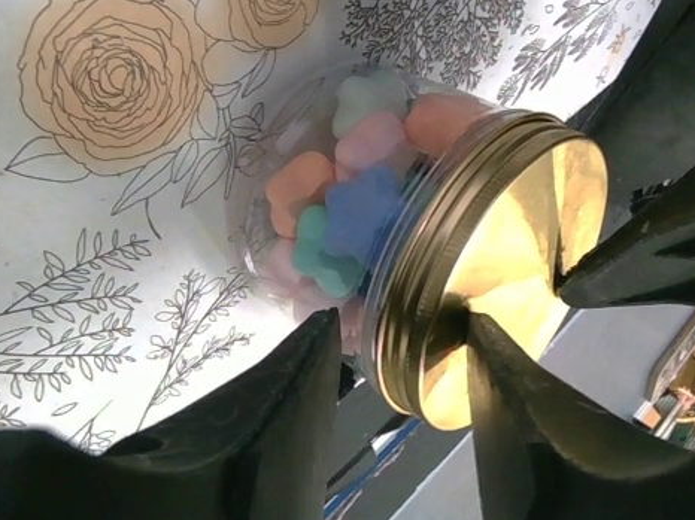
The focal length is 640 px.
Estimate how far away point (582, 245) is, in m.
0.179
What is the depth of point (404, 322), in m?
0.135
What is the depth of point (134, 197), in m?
0.146
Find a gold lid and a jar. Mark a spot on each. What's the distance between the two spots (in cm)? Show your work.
Gold lid: pixel (507, 230), depth ≈ 14.3 cm
Jar: pixel (419, 207), depth ≈ 13.4 cm
Gap across the image ≈ 2.0 cm
Depth gap = 14.3 − 13.4 = 0.9 cm
Total distance = √(gap across the image² + depth gap²) = √(2.0² + 0.9²) = 2.2 cm
